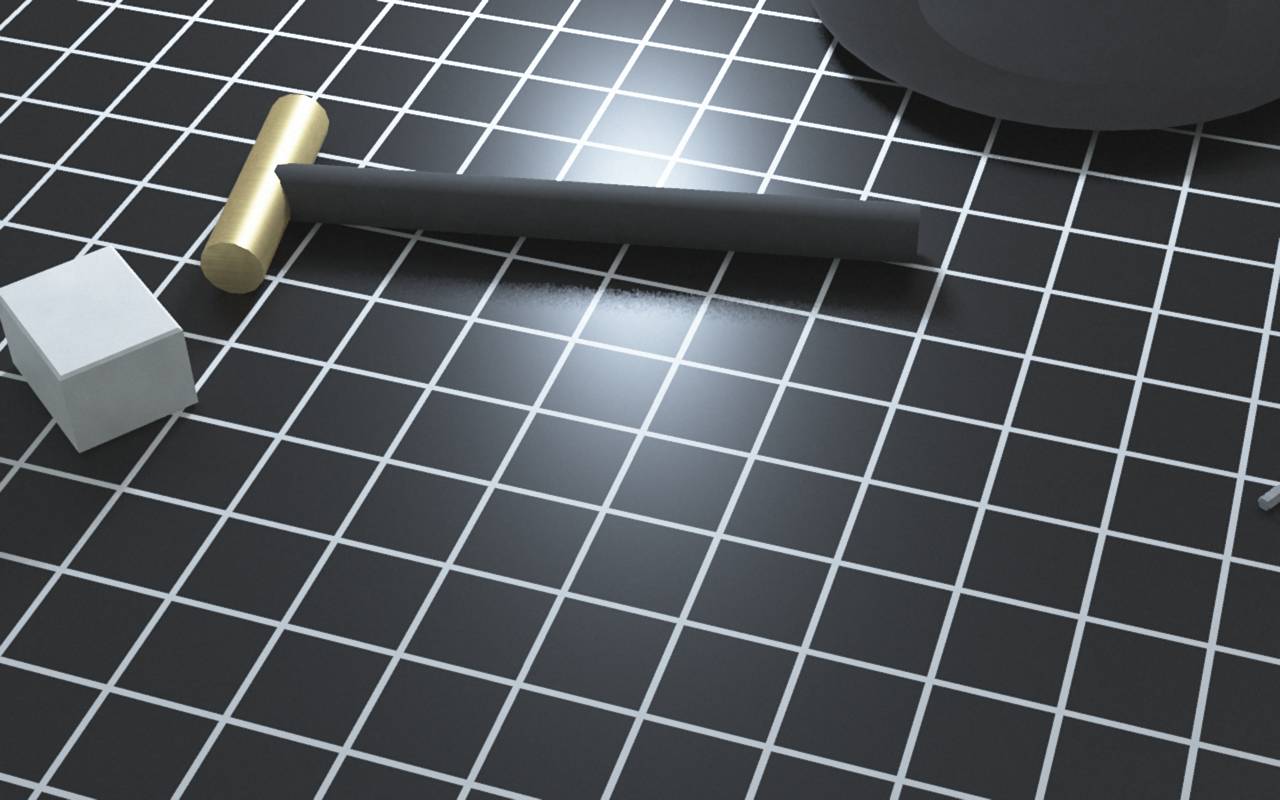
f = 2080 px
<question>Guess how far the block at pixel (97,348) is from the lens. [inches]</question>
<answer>30.8 in.</answer>
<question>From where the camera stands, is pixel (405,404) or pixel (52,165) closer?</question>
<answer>Pixel (405,404).</answer>
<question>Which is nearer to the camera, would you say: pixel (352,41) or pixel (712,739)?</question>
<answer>Pixel (712,739).</answer>
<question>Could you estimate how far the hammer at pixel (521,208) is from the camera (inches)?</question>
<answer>34.4 in.</answer>
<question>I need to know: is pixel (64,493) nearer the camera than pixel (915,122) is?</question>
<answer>Yes.</answer>
